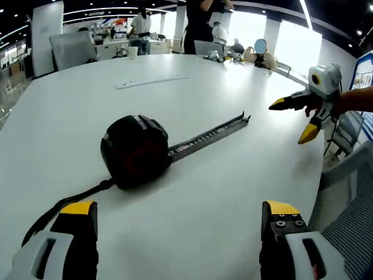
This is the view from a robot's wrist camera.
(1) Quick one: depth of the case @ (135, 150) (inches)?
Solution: 6.1 in from the camera.
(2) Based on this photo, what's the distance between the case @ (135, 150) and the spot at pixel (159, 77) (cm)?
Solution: Looks like 50.7 cm.
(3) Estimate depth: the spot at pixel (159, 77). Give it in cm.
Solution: About 57.9 cm.
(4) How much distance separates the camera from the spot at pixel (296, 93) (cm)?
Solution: The spot at pixel (296, 93) sits about 28.3 cm away.
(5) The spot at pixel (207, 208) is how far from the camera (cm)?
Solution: Its depth is about 18.7 cm.
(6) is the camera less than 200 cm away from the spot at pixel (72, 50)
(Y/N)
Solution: Y
